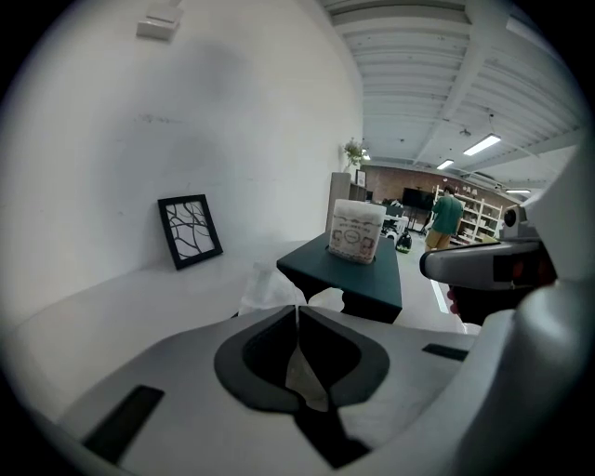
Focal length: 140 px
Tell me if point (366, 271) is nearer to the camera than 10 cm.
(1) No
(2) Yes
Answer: 1
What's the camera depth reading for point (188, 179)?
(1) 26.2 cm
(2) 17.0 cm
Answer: 1
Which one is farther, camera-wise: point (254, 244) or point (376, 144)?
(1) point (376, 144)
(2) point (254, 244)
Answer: 1
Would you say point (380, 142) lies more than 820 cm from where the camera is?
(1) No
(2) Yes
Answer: 1
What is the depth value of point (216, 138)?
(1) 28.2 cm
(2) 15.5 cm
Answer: 1
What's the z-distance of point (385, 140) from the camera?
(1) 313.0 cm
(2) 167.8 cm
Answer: 1
